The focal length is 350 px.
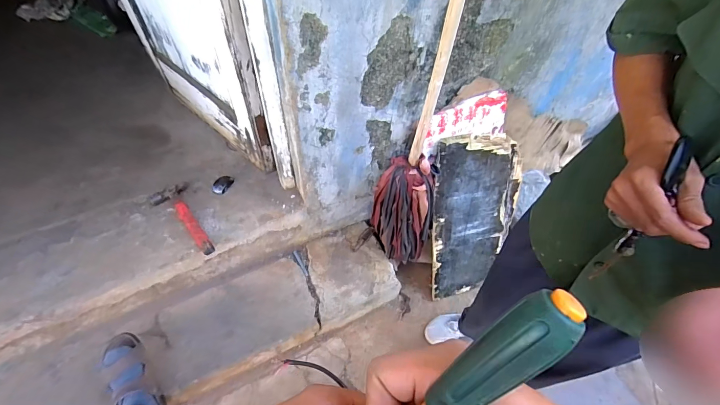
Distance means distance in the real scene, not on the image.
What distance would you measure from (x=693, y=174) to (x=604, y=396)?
1.376m

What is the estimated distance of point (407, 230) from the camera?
50.38 inches

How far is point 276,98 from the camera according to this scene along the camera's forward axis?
36.87 inches

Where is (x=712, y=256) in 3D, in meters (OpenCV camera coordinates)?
(0.425, 0.065, 0.428)

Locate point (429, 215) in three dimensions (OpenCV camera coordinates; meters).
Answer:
(0.250, 0.045, 1.269)

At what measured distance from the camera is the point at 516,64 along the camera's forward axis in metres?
1.155

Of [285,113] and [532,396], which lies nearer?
[532,396]

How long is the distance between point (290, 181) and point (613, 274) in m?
0.927

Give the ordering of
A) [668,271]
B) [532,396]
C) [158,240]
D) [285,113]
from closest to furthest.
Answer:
[532,396] < [668,271] < [285,113] < [158,240]

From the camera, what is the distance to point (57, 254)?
1.079 meters

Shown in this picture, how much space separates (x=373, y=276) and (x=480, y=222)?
46.6 cm

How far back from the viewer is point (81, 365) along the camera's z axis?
111.0cm

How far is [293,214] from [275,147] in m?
0.252

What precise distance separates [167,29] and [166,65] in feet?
0.798

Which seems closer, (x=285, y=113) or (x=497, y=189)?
(x=285, y=113)

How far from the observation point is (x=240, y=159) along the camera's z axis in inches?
52.08

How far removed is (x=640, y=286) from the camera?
530 mm

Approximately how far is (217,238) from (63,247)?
0.462m

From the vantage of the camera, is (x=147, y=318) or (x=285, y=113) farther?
(x=147, y=318)

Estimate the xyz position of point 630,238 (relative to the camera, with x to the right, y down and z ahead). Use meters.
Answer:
(0.343, 0.046, 0.448)

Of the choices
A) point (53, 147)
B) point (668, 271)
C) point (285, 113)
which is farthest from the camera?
point (53, 147)

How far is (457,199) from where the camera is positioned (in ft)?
4.232

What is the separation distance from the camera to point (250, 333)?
1261 mm
